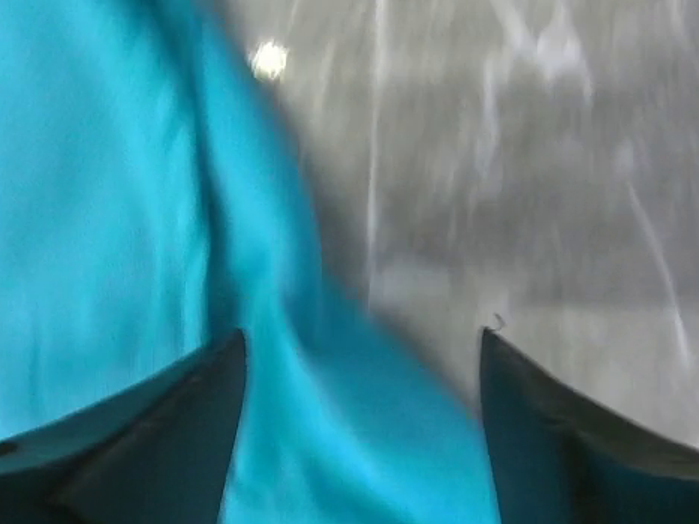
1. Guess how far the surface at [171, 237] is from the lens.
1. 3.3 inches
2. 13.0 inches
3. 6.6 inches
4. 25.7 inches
3.
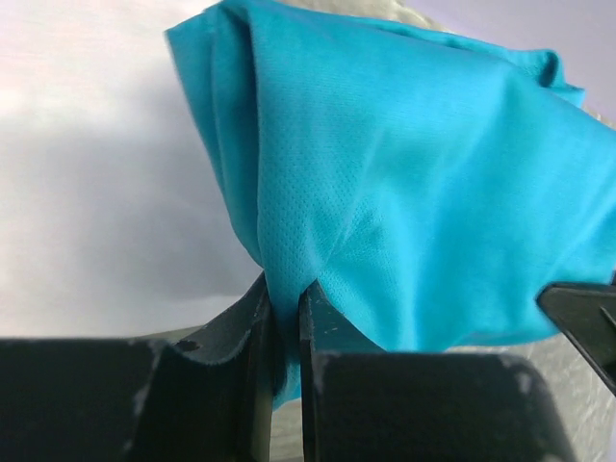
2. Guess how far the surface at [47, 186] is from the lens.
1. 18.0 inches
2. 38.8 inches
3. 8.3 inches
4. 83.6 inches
3.
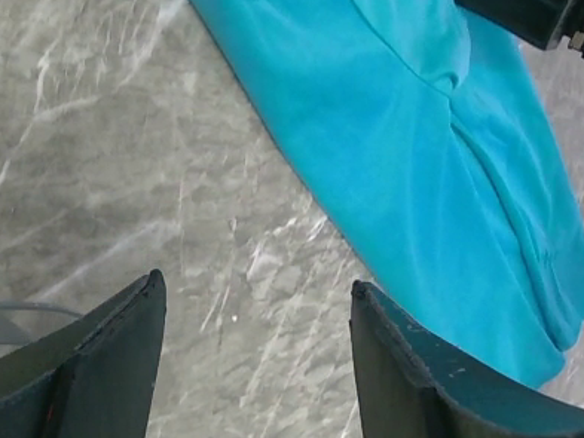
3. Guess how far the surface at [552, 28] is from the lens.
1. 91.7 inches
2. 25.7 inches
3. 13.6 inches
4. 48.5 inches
3.
